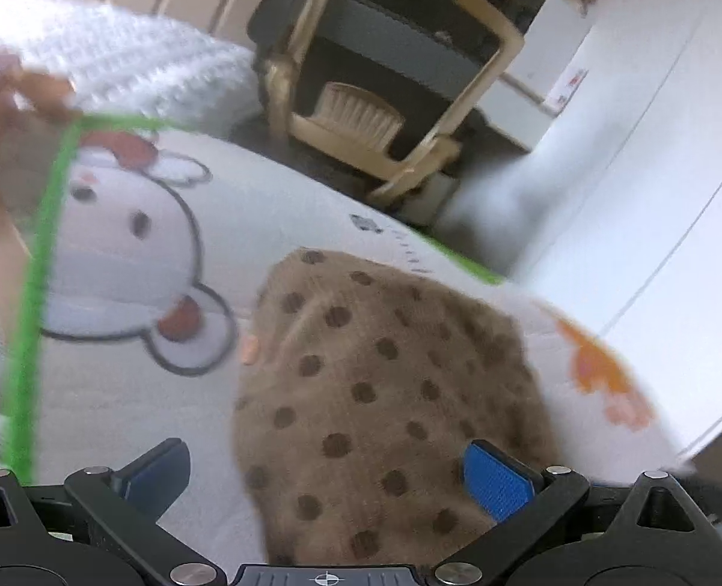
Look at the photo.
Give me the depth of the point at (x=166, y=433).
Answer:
19.0 centimetres
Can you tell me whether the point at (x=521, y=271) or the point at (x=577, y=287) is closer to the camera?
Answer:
the point at (x=577, y=287)
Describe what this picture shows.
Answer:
A gripper with blue pads is held over a brown cloth with dark polka dots on a white cartoon-print mat, with a wooden chair and white panels behind.
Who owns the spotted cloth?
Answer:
Can't tell from the photo
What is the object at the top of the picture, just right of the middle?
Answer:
A wooden chair
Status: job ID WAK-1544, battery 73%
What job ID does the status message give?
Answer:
WAK-1544
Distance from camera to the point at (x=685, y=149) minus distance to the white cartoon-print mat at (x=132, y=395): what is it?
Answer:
68.1 centimetres
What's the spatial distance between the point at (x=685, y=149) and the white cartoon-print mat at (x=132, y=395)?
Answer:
122.2 centimetres
